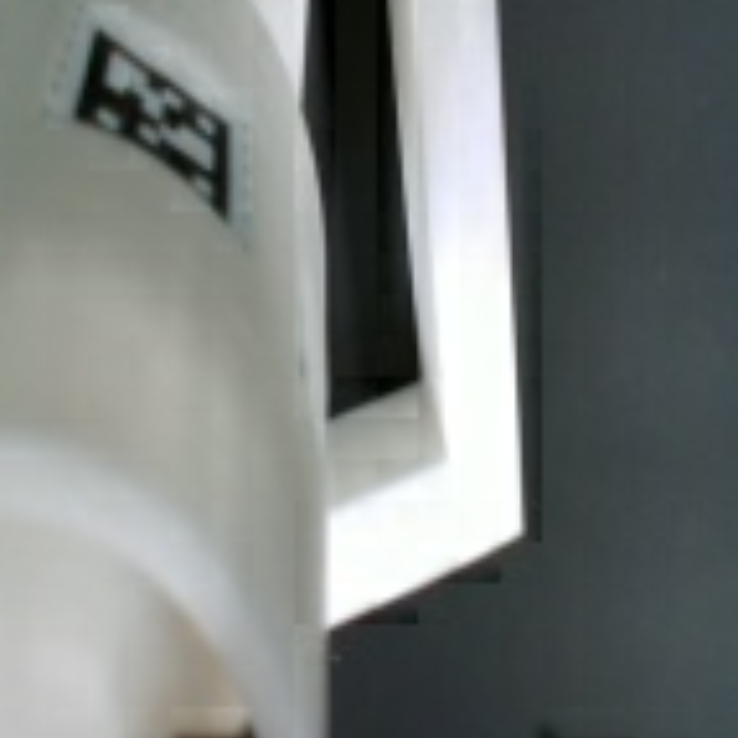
Tell me the distance between the camera and the spot at pixel column 327, row 49. Report lengths in metres. Roughly is fine. Number only.
0.22
Does the camera see the spot at pixel column 23, row 472 at a greater distance than the spot at pixel column 719, row 389?
No.
Determine the additional camera distance of the spot at pixel column 415, row 688 over the spot at pixel column 374, row 74. Report lengths in metres. Roughly is fine. Number only.
0.05
How far away does the spot at pixel column 451, row 688 sit from the point where this was shot? Report lengths in metres. Roughly is fine. Number only.
0.27
